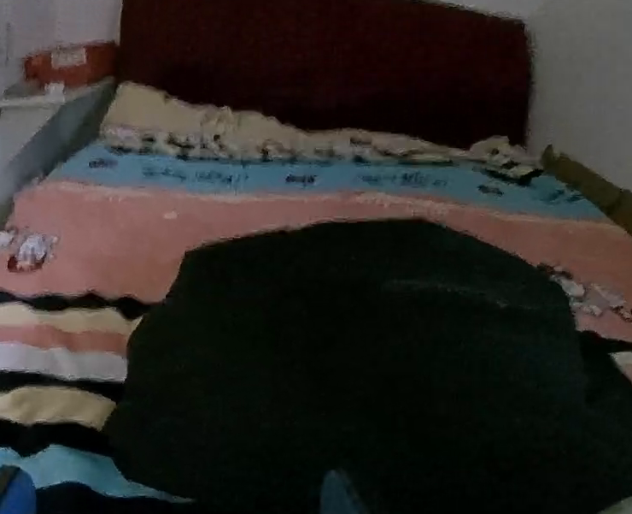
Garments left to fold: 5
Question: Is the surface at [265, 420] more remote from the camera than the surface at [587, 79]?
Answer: no

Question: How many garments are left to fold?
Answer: There are 5 garments left to fold.

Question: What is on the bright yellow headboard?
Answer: The headboard is dark red, not yellow.

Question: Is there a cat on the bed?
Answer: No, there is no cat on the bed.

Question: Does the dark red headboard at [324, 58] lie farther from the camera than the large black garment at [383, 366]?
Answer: yes

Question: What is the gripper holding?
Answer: Nothing that can be seen.

